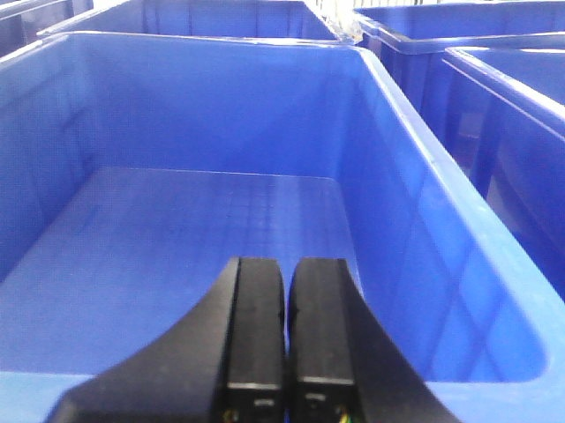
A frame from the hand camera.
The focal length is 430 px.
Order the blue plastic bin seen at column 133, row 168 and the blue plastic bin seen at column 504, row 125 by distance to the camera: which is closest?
The blue plastic bin seen at column 504, row 125.
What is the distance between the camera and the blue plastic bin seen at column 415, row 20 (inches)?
32.7 in.
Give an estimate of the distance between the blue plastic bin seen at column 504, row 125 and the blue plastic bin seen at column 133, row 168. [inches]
15.6 in.
